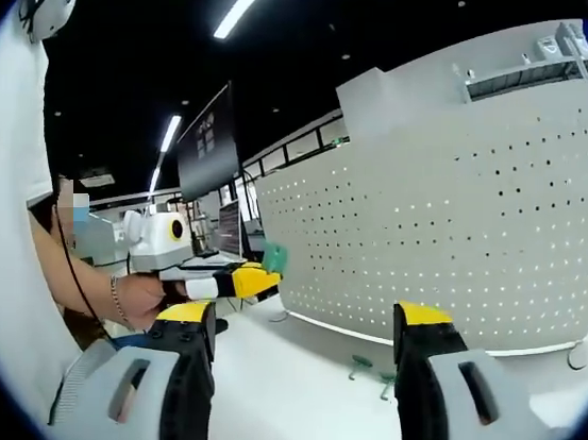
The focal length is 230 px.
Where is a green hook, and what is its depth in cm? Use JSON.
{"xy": [274, 255], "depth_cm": 22.3}
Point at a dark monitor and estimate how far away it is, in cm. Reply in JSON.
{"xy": [208, 140], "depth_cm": 83.0}
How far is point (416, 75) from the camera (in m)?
2.244
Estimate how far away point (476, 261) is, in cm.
22.2
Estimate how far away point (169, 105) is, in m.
2.566
